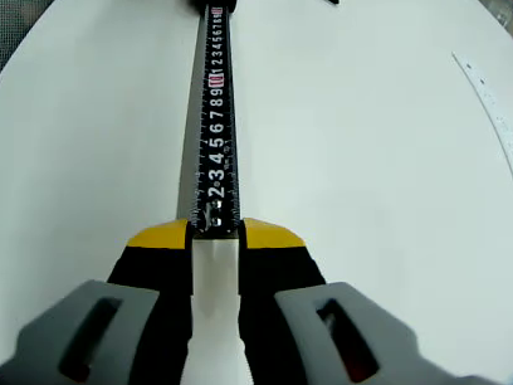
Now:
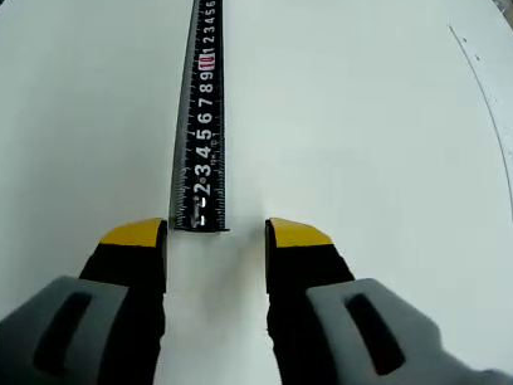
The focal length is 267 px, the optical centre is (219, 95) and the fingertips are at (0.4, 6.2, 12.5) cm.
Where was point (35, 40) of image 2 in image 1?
[48, 92]
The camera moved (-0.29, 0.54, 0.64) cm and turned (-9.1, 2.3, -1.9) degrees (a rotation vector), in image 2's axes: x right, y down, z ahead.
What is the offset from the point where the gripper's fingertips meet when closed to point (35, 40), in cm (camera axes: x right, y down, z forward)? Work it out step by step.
Same point in image 1: (48, 92)
Lens distortion: too large to triangulate
Estimated depth ≈ 17.1 cm
Right of the camera ≈ -14.4 cm
Down from the camera ≈ -4.3 cm
From the fingertips = (right, down, depth) − fingertips = (-14.4, -4.3, 17.1) − (0.4, 6.2, 12.5) = (-14.8, -10.5, 4.6) cm
Is that point where the fingertips would close? no
